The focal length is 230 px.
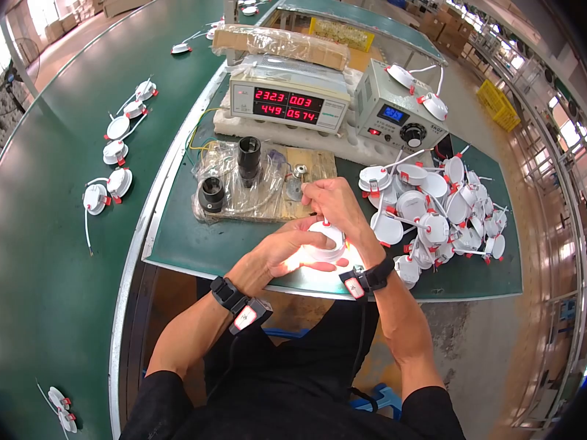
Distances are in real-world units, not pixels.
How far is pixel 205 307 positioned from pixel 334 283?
0.228 m

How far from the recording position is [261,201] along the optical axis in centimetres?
40.2

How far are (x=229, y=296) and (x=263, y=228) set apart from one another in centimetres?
15.1

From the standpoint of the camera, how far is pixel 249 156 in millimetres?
367

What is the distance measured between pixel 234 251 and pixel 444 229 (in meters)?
0.410

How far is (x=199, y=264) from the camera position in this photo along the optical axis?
1.202 feet

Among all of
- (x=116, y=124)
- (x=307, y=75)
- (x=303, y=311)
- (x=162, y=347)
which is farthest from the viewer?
(x=303, y=311)

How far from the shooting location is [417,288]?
1.402ft

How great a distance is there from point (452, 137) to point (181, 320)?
938mm

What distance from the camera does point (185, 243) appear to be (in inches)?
14.75

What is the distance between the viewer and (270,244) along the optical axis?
32.2cm

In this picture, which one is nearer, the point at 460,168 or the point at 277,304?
the point at 460,168

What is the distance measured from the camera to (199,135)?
1.517 feet

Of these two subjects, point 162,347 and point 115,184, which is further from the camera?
point 115,184

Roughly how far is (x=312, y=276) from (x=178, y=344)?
0.259 m

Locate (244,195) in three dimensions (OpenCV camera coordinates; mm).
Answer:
(-87, -44, 398)

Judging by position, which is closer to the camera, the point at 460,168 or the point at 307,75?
the point at 307,75

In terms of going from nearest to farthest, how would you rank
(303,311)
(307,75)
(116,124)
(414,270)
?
(307,75)
(414,270)
(116,124)
(303,311)

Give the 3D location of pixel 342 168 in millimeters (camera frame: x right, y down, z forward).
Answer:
(111, -115, 488)

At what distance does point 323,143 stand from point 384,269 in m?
0.287

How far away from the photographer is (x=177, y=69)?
623mm

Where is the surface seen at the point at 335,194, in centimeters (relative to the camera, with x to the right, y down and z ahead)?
(6.6, -4.0, 35.0)

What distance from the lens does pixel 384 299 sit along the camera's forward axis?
0.319m
